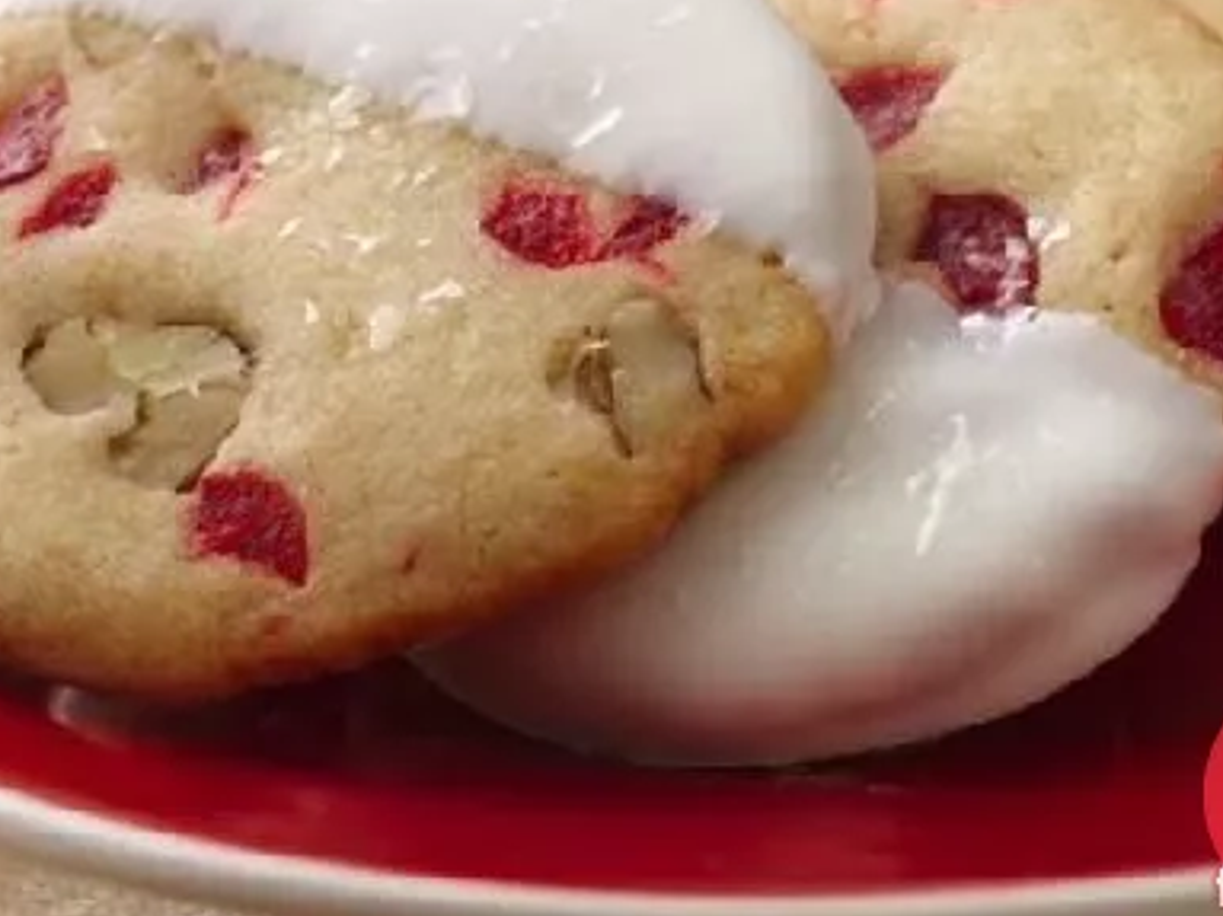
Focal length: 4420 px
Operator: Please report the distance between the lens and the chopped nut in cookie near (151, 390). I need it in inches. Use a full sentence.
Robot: Looking through the camera, the chopped nut in cookie near (151, 390) is about 9.6 in away.
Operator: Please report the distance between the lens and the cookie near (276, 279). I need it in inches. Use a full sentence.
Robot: Looking through the camera, the cookie near (276, 279) is about 9.6 in away.
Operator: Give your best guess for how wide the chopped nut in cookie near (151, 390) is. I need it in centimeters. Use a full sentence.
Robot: To grasp the chopped nut in cookie near (151, 390), the gripper must open about 0.8 cm.
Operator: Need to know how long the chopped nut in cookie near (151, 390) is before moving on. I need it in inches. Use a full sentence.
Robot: The span of the chopped nut in cookie near (151, 390) along its longest direction is 0.5 in.
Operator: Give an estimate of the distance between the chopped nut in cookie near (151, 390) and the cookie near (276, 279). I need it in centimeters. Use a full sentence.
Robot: The distance from the chopped nut in cookie near (151, 390) to the cookie near (276, 279) is 0.9 cm.
